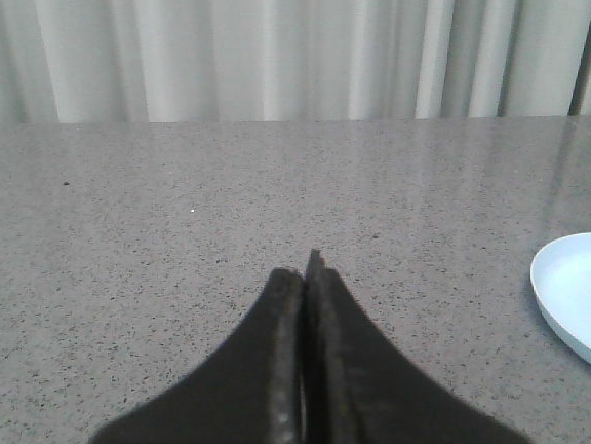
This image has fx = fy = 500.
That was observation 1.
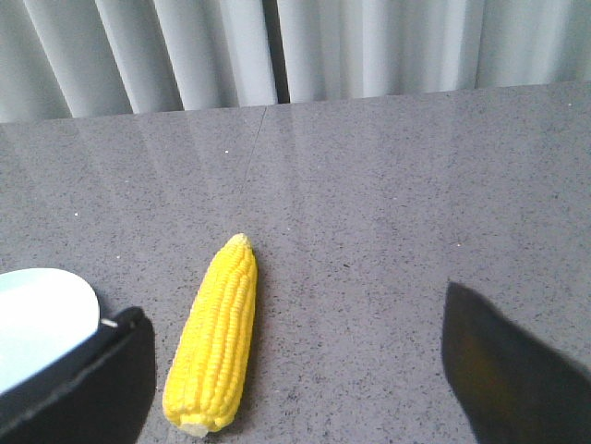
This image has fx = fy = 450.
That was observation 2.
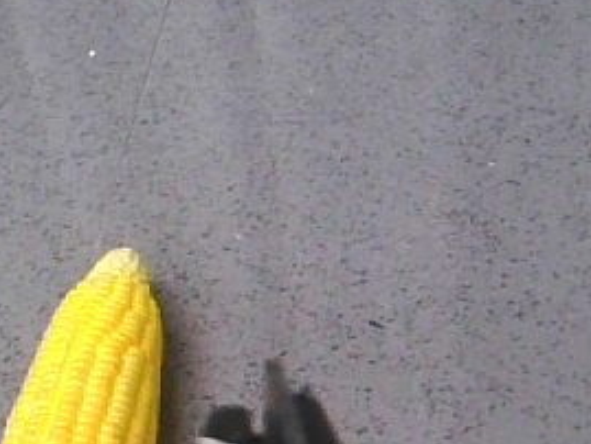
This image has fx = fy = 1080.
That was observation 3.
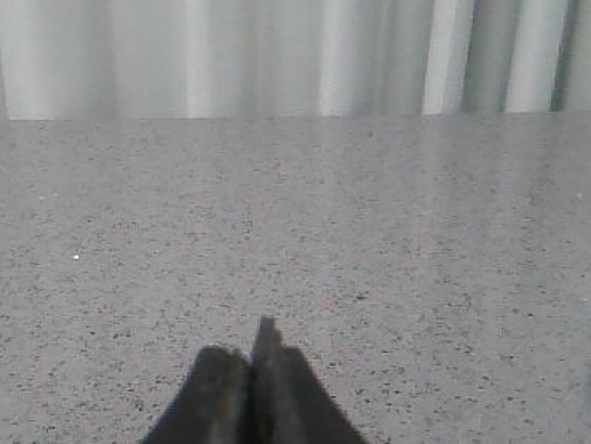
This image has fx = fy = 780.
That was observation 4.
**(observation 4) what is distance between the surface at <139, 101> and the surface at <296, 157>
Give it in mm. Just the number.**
190

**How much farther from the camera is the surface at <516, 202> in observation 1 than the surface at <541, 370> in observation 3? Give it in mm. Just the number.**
139

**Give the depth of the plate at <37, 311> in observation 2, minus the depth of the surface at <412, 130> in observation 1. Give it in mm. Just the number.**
-316

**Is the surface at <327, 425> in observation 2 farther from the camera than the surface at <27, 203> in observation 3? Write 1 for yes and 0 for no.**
0

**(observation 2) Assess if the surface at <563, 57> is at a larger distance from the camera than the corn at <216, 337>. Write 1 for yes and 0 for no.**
1

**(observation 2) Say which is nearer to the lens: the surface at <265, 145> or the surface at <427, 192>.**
surface at <427, 192>

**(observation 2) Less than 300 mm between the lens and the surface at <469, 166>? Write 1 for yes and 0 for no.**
0

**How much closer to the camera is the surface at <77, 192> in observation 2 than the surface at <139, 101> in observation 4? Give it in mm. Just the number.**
203

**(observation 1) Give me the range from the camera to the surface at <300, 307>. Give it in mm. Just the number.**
107

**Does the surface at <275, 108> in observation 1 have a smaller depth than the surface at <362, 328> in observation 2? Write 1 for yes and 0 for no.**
0

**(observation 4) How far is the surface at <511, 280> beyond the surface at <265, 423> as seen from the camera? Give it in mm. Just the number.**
402

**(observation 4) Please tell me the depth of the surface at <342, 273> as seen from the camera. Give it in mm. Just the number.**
505

